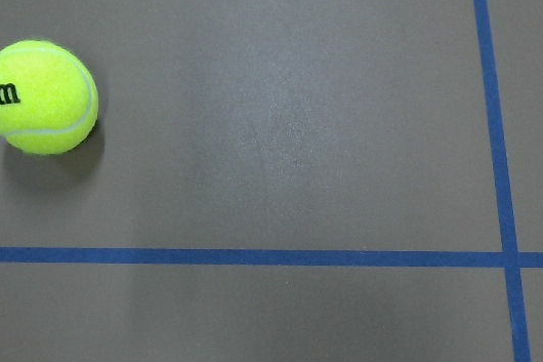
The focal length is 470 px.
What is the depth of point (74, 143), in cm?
30.5
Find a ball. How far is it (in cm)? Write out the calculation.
Position in the image: (37, 89)
Edges: (1, 135), (77, 59)
Size in the image = √((77 - 1)² + (135 - 59)²) = 107 px
Physical size ≈ 6.5 cm
Depth = focal length × physical size / size in the image = 470 × 6.5 / 107 = 28.6 cm
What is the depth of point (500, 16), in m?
0.351
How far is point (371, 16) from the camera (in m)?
0.352
